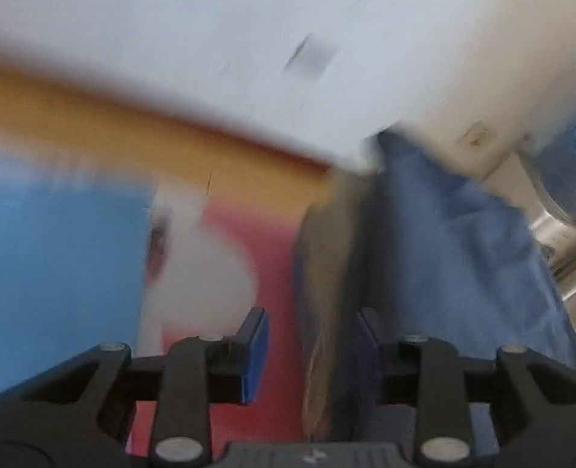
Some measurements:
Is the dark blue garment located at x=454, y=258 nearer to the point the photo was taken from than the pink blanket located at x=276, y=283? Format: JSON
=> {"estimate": true}
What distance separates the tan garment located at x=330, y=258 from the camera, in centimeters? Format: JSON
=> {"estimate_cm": 29.2}
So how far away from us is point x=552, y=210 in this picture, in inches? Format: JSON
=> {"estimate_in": 38.5}
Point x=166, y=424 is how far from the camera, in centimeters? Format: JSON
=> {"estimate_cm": 7.2}
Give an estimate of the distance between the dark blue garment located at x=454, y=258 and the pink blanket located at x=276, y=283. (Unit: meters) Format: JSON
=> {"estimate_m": 0.136}
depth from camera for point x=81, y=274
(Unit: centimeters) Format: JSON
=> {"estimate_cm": 27.6}
